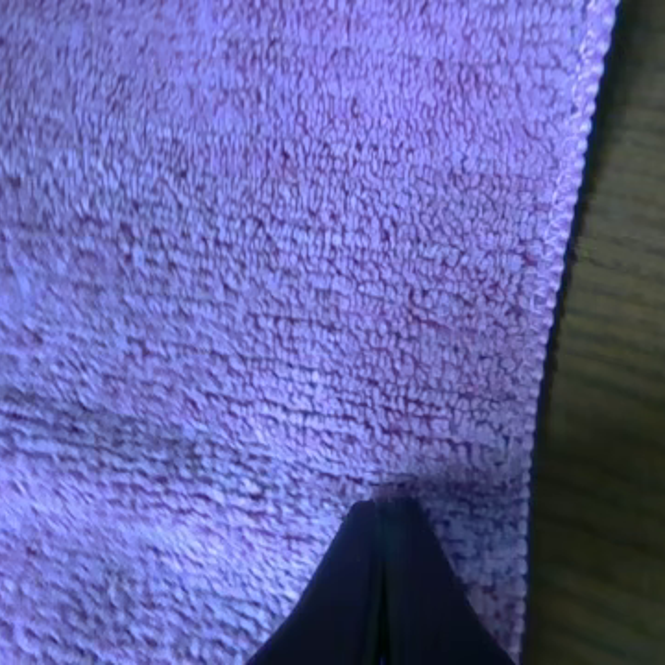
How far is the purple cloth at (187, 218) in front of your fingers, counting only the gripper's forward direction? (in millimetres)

30

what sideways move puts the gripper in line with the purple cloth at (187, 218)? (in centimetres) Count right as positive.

-3.4

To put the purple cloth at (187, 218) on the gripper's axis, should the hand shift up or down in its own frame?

up

